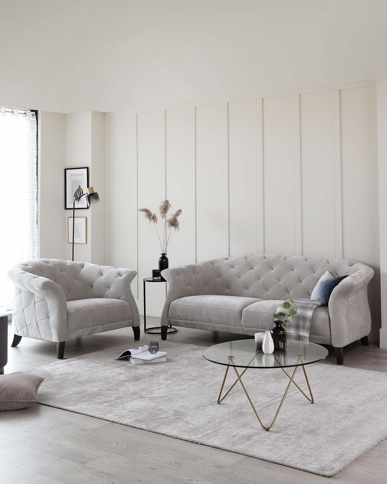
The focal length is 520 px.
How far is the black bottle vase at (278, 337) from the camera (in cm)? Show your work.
Opposite edges: (276, 320), (281, 351)
Actual span ≈ 20.9 cm
Span in pixels = √((281 − 276)² + (351 − 320)²) = 31 px
Depth = focal length × actual span / span in pixels = 520 × 20.9 / 31 = 350.6 cm
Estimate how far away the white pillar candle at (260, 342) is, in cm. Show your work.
Opposite edges: (259, 332), (260, 350)
Actual span ≈ 11.9 cm
Span in pixels = √((260 − 259)² + (350 − 332)²) = 18 px
Depth = focal length × actual span / span in pixels = 520 × 11.9 / 18 = 343.8 cm
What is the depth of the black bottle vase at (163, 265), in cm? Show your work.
Opposite edges: (163, 253), (163, 281)
Actual span ≈ 33.9 cm
Span in pixels = 281 − 253 = 28 px
Depth = focal length × actual span / span in pixels = 520 × 33.9 / 28 = 629.6 cm
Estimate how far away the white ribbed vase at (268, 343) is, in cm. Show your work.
Opposite edges: (268, 330), (268, 354)
Actual span ≈ 15.4 cm
Span in pixels = 354 − 330 = 24 px
Depth = focal length × actual span / span in pixels = 520 × 15.4 / 24 = 333.7 cm
